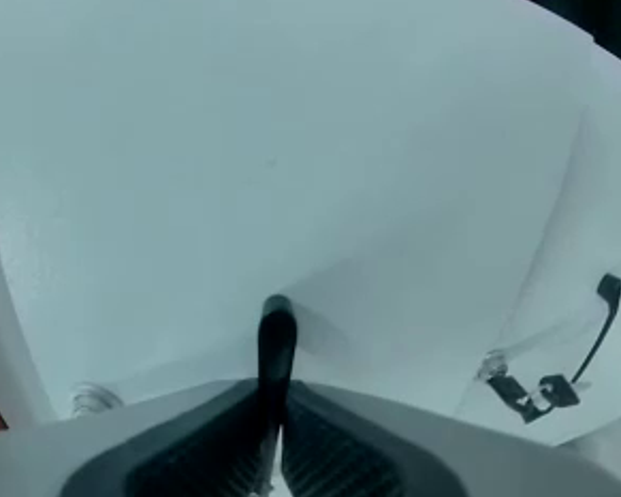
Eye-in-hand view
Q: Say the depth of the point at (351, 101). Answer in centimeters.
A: About 10 cm
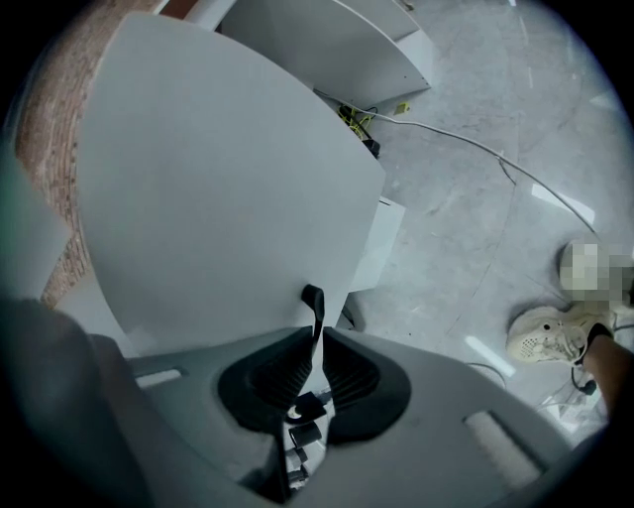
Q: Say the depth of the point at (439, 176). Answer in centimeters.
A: About 38 cm
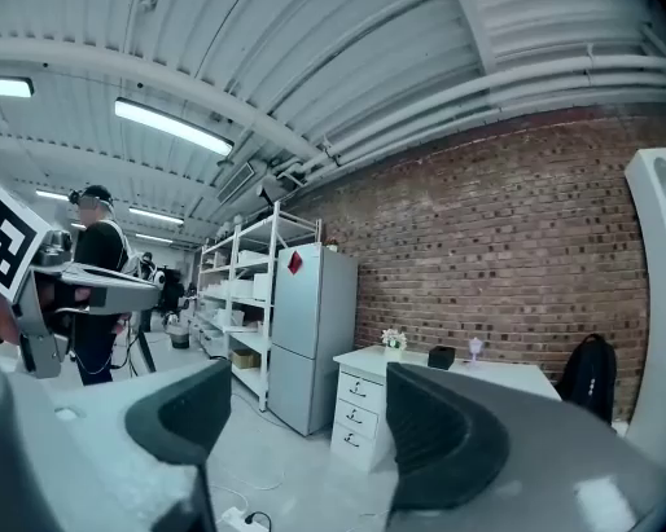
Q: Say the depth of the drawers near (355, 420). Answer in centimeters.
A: About 108 cm
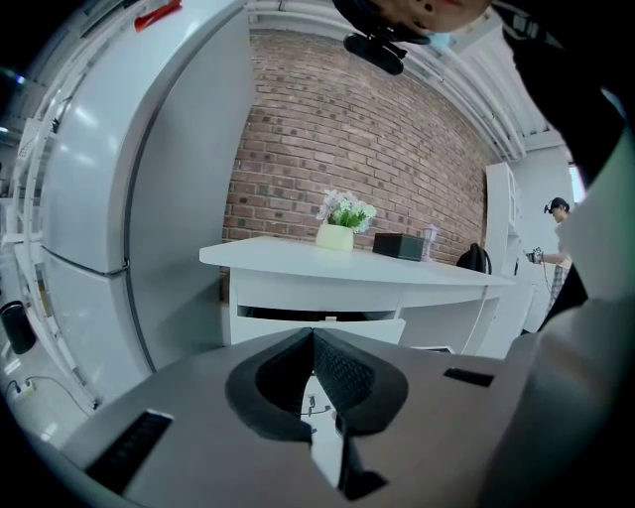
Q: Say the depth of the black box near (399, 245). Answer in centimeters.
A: About 53 cm
